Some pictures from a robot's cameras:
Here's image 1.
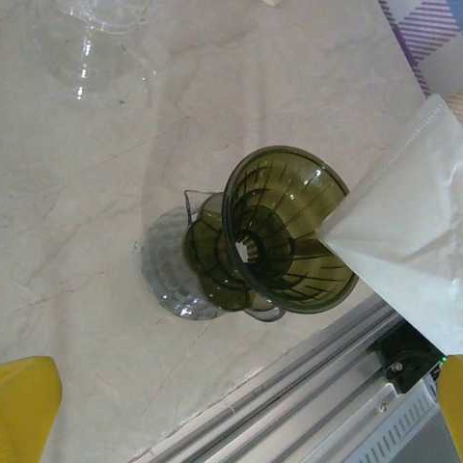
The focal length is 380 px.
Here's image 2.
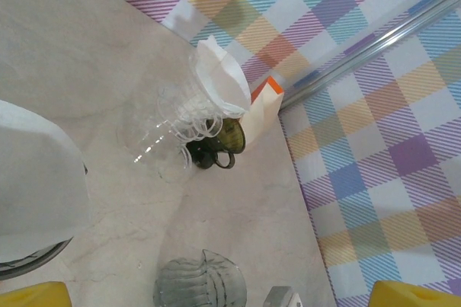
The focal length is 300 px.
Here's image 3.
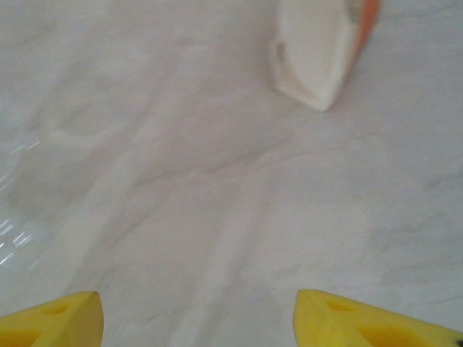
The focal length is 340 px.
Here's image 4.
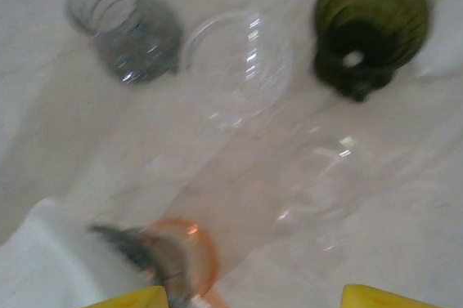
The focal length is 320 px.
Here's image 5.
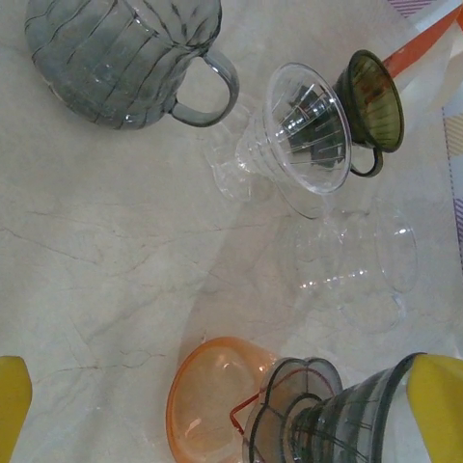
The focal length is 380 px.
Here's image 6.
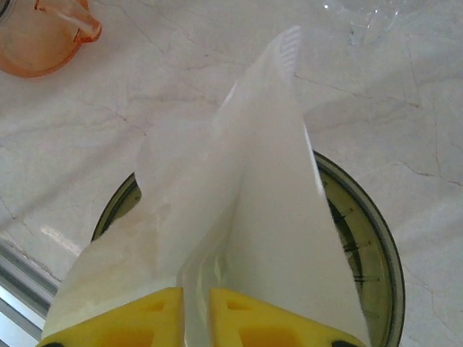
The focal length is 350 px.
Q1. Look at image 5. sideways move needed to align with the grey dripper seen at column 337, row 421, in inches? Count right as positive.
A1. 2.3

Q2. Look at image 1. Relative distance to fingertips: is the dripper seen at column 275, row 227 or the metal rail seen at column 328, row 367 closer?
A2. dripper

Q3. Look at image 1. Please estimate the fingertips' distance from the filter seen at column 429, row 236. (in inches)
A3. 4.8

